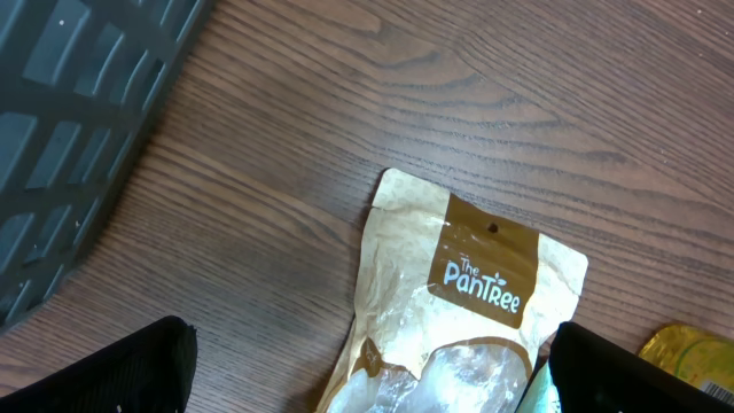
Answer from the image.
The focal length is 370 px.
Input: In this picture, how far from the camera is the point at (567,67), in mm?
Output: 241 mm
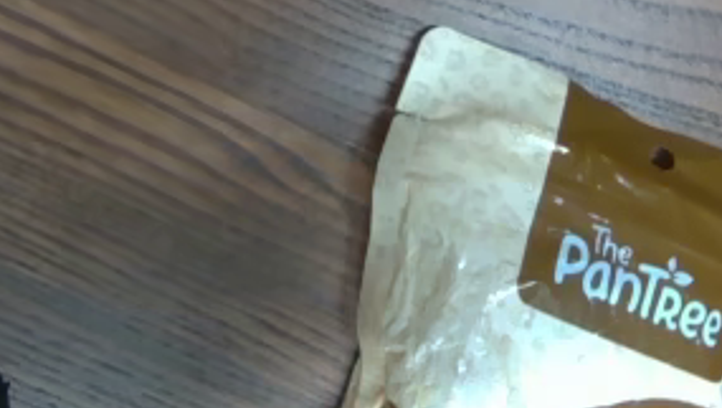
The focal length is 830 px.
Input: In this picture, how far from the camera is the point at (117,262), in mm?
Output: 239 mm
